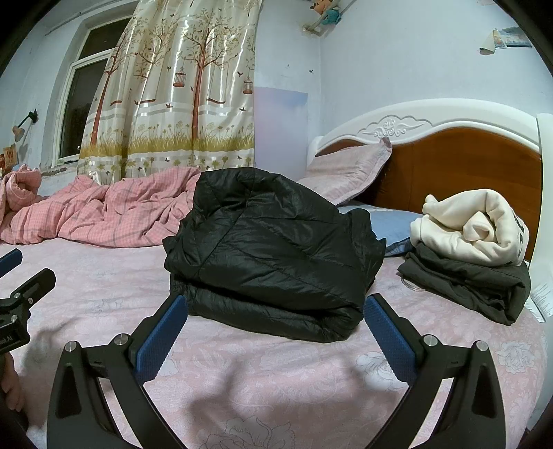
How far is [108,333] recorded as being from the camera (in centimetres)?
18.6

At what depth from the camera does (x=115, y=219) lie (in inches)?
20.58

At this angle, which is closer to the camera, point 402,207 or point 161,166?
point 402,207

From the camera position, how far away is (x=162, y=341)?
0.074m

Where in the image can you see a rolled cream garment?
[474,225]

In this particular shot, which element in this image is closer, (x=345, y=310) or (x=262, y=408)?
(x=262, y=408)

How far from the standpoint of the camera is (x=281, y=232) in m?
0.253

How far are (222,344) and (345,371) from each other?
13.9 cm

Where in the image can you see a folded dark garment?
(467, 287)

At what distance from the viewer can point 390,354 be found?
72 mm

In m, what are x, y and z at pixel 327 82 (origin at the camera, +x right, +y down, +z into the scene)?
(0.368, -1.079, 1.208)

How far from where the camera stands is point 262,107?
125.1 cm

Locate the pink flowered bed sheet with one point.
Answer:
[277,373]

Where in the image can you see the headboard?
(467, 162)

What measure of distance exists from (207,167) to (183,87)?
1.799ft

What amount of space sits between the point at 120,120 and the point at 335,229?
4.459 ft

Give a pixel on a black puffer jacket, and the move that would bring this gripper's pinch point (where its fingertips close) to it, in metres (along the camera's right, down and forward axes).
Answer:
[273,256], offset (-0.004, -0.011, 0.102)

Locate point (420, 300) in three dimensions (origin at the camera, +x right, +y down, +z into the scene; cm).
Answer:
(23.8, 11.2, 27.6)

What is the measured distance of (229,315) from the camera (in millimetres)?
239

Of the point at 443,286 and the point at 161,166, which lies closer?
the point at 443,286

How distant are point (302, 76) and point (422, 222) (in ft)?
4.754

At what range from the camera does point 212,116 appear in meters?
1.103
